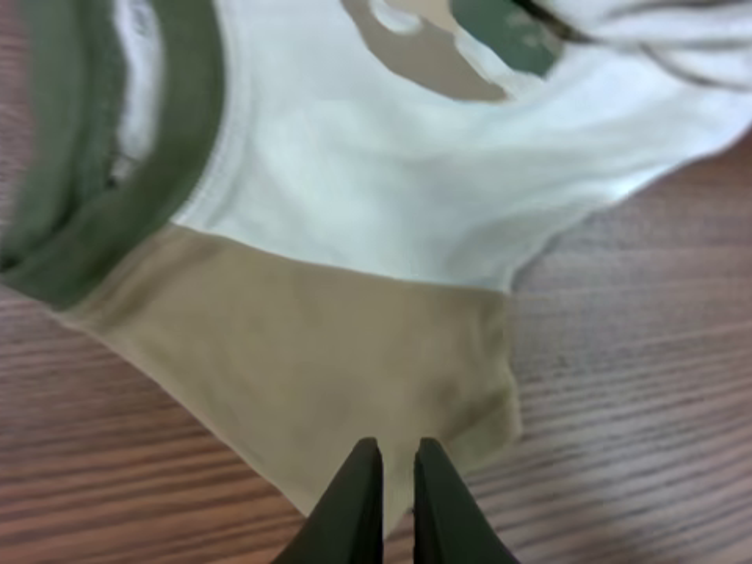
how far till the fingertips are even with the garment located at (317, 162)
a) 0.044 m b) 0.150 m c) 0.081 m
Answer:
c) 0.081 m
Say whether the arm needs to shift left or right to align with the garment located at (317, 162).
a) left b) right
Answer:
a) left
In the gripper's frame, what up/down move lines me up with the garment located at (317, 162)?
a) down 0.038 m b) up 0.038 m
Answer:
b) up 0.038 m
